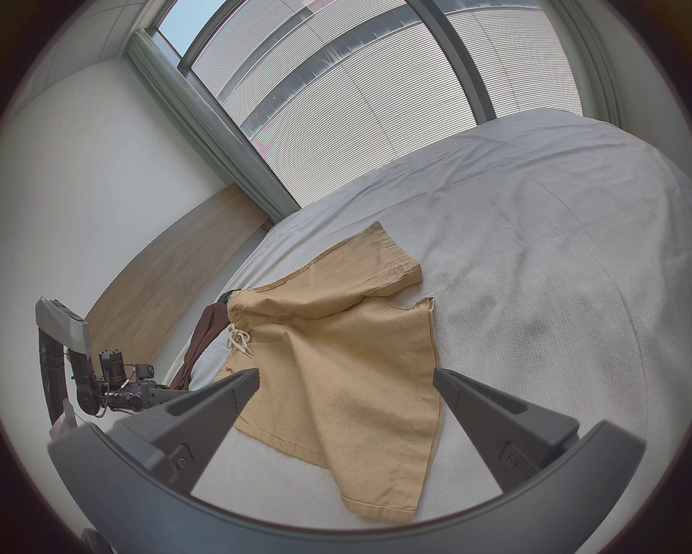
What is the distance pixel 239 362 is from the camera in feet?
1.088

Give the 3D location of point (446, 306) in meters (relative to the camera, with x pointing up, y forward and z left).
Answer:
(-0.033, 0.196, -0.114)

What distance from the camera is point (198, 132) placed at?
88.9 cm

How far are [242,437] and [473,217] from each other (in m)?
0.514

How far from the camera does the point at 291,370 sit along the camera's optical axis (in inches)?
10.33

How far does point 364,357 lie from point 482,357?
123mm

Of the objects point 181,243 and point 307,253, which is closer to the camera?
point 307,253

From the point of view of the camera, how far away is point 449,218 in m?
0.298

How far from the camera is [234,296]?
1.491ft

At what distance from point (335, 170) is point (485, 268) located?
3.970ft

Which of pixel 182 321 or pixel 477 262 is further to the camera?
pixel 182 321

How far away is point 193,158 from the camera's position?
3.298ft

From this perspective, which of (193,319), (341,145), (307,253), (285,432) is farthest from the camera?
(341,145)

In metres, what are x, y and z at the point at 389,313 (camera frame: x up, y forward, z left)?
(-0.042, 0.211, -0.051)

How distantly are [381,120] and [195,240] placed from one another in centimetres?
128.8

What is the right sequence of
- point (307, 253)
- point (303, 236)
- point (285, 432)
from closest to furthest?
1. point (285, 432)
2. point (307, 253)
3. point (303, 236)

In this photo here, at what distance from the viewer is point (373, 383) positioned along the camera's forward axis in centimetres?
17.9

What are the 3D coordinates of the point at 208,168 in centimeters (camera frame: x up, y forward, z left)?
(83.7, 111.7, 105.5)

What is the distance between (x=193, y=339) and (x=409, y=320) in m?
0.714

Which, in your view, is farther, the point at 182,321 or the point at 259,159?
the point at 259,159

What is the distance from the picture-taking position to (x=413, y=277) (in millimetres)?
236

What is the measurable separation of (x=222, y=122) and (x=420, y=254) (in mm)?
1506

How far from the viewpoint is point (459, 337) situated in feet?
0.536
